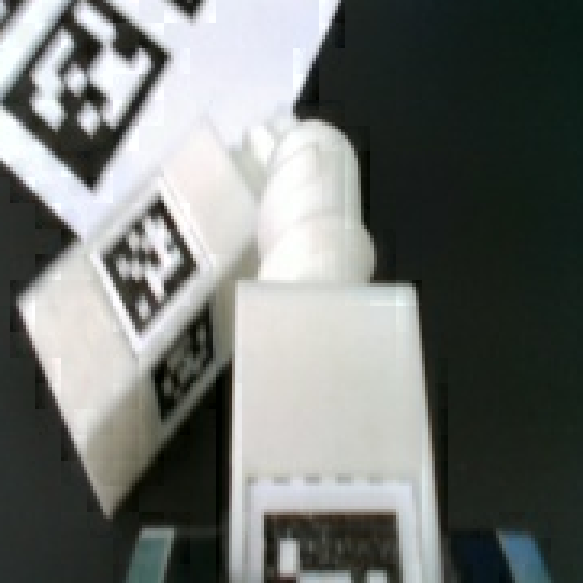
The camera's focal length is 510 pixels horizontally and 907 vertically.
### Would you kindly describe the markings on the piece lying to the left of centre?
It has black and white pixelated square codes on two of its sides.

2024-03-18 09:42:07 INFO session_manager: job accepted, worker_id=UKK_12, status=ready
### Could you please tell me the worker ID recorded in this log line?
The worker ID recorded is UKK_12.

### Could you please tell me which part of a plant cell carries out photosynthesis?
Photosynthesis takes place in the chloroplasts.

### How long would a straight line from the thin white marker board @ (111, 43) to the point at (388, 239) be? Roughly is fine.
120 millimetres.

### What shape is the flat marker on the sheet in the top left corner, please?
Square, turned at an angle

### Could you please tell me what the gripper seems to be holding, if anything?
It seems to be holding a white piece with a threaded end.

### Is the point at (401, 249) in excess of 380 millimetres from the lens?
No.

